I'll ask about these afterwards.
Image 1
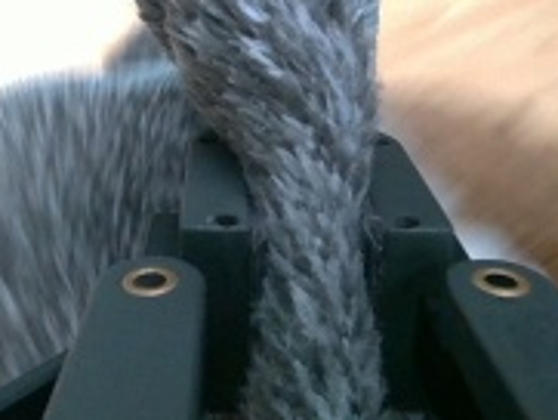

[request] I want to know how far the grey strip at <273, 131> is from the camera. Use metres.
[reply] 0.092
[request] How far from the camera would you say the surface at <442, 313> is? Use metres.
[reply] 0.079
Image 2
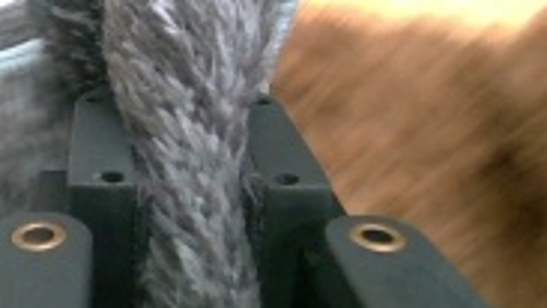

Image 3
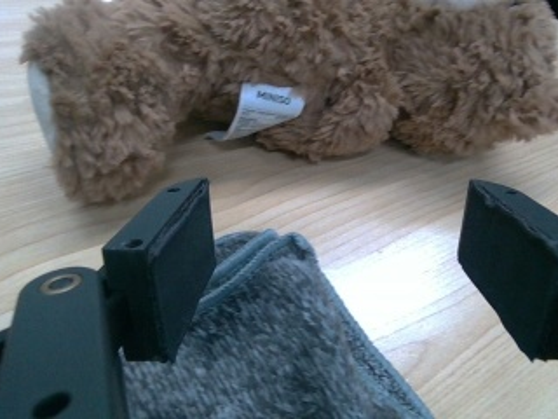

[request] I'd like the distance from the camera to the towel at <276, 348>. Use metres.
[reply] 0.149
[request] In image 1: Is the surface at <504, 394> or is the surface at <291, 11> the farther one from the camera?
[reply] surface at <291, 11>
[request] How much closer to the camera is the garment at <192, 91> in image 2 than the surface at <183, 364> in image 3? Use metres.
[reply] 0.061
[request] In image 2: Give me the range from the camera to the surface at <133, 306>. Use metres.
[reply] 0.082
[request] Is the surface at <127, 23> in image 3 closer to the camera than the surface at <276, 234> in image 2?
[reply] no
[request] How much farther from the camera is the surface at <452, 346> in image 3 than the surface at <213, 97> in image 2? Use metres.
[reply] 0.087
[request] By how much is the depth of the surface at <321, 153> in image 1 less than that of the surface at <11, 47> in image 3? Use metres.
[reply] 0.220
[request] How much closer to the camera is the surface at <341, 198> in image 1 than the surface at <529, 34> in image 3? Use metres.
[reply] 0.110
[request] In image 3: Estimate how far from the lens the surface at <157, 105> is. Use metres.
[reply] 0.194
